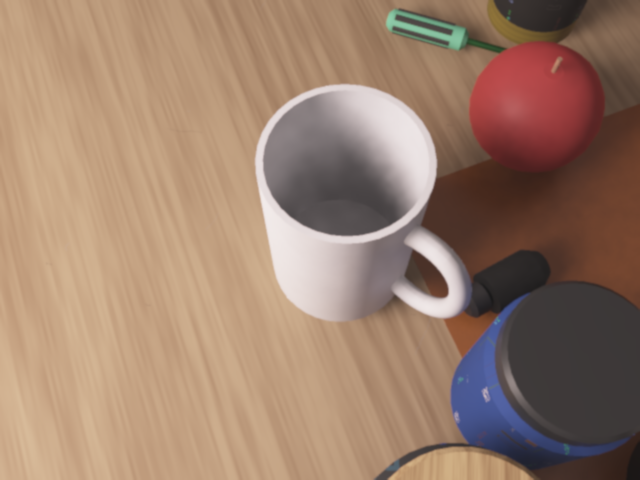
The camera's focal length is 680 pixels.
camera-to-plug @ (507, 282) distance	357 mm
closest to lens, the jar @ (553, 376) or the screwdriver @ (434, 31)	The jar
Distance (the mug @ (347, 190), the jar @ (553, 376))	169 mm
nearer to lens (the mug @ (347, 190) / pixel (326, 289))	Pixel (326, 289)
depth of pixel (221, 246)	392 mm
